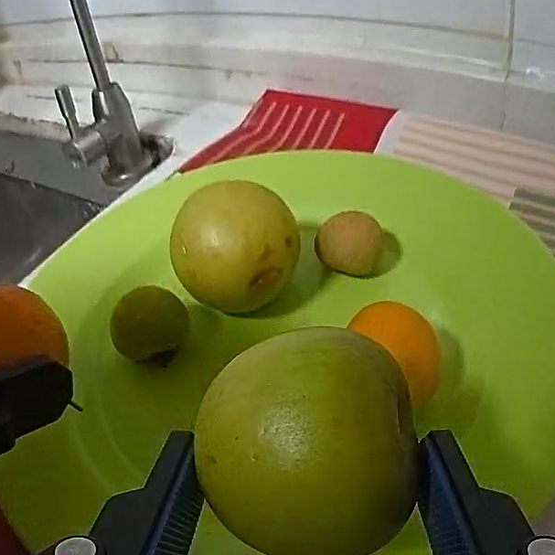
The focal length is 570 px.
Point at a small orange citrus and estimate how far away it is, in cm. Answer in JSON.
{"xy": [390, 325], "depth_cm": 17.0}
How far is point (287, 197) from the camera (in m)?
0.26
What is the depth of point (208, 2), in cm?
34.9
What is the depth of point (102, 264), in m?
0.24
